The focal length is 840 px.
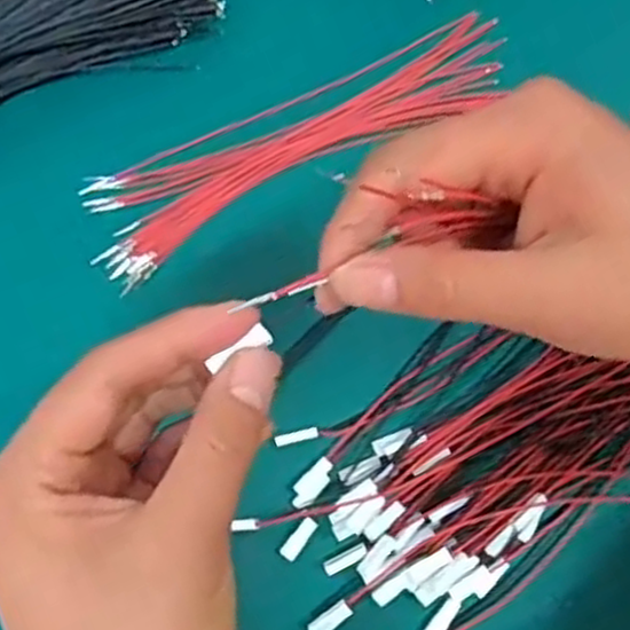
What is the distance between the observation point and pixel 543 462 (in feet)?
1.206

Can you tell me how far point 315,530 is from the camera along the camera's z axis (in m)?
0.370

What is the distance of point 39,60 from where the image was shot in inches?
16.55

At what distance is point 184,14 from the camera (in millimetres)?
419

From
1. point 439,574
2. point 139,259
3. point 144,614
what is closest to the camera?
point 144,614

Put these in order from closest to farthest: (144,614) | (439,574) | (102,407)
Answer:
(144,614) < (102,407) < (439,574)

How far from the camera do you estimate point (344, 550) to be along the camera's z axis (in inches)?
14.39

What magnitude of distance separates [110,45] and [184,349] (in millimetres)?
251

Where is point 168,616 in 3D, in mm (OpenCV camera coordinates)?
(-35, 73, 204)

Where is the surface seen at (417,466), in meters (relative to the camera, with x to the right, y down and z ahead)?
(0.045, 0.067, 0.370)

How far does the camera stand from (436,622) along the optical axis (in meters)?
0.357

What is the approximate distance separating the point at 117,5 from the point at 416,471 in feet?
0.855

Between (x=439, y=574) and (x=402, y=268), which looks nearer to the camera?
(x=402, y=268)

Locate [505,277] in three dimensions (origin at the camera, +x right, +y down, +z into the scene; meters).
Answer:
(0.049, -0.010, 0.213)

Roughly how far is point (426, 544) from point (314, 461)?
6.1 centimetres

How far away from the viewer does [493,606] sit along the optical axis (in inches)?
14.32

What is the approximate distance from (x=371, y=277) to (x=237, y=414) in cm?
5.1

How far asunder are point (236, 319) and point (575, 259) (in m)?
0.092

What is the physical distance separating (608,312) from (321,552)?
203 millimetres

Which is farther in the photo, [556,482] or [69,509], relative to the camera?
[556,482]

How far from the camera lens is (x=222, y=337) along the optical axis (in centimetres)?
23.4

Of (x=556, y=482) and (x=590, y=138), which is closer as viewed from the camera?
(x=590, y=138)

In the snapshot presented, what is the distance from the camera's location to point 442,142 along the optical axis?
0.221 meters
